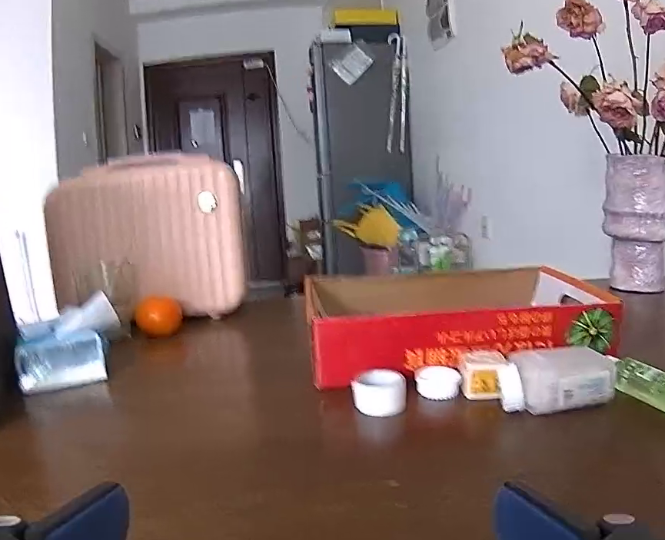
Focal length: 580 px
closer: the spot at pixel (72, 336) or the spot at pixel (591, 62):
the spot at pixel (72, 336)
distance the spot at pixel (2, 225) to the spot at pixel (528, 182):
2.59 m
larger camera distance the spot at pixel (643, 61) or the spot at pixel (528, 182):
the spot at pixel (528, 182)
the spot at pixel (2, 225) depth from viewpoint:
2.74 m
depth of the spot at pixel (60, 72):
2.83 m
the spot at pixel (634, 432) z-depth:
0.40 m
